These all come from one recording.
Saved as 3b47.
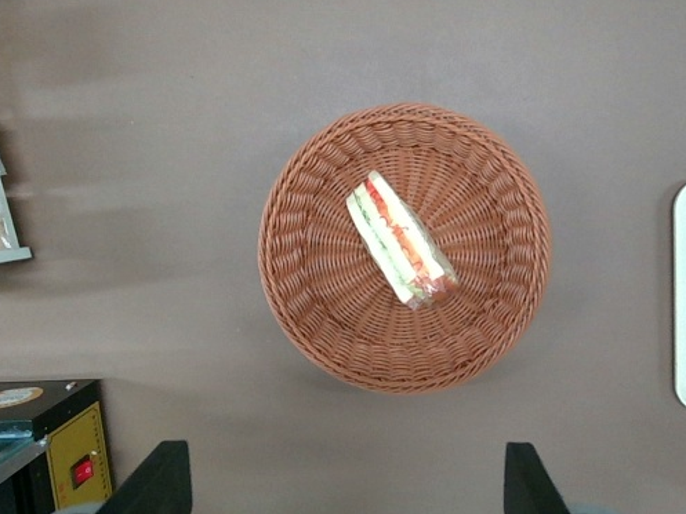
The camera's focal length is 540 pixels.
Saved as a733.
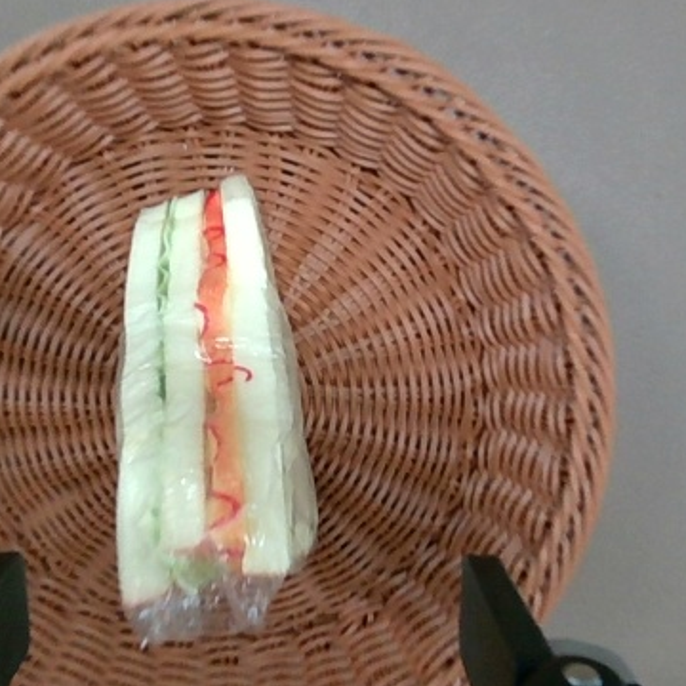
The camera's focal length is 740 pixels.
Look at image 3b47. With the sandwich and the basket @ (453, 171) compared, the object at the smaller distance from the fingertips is the sandwich.
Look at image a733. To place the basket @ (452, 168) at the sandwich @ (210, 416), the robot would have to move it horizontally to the left in the image.
